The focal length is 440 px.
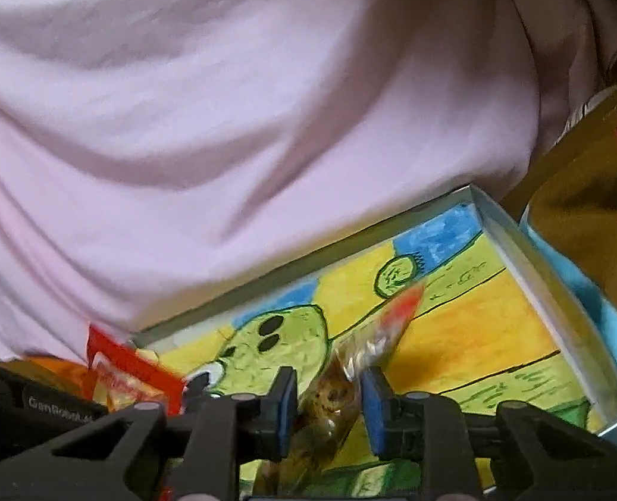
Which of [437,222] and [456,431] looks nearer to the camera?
[456,431]

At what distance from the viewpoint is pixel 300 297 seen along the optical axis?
35.7 centimetres

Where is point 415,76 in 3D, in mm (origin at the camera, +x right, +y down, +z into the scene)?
(90, -151, 352)

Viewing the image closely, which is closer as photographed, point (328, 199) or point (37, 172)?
point (328, 199)

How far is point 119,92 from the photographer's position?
15.42 inches

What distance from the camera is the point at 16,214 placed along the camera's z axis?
1.372ft

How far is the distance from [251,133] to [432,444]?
1.044ft

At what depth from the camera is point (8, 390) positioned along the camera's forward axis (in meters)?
0.11

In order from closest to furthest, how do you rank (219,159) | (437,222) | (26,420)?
1. (26,420)
2. (437,222)
3. (219,159)

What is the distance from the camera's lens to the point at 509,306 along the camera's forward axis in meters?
0.22

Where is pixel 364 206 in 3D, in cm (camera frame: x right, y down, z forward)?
(4.2, -3.4, 33.4)

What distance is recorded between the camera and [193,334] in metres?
0.40

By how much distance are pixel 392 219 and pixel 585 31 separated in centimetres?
23.3

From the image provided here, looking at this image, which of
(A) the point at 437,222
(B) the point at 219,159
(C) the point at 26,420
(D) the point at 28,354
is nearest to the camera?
(C) the point at 26,420

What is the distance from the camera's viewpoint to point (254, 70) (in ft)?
1.19

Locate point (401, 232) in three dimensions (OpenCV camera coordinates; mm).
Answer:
(72, -14, 338)

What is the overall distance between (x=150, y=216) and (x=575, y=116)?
36.9 centimetres

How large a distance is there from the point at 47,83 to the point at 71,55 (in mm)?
41

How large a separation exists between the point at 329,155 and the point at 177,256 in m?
0.15

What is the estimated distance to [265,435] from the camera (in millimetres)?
96

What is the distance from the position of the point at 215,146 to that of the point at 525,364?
0.29 meters

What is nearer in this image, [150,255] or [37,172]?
[150,255]

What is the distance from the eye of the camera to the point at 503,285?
0.24m
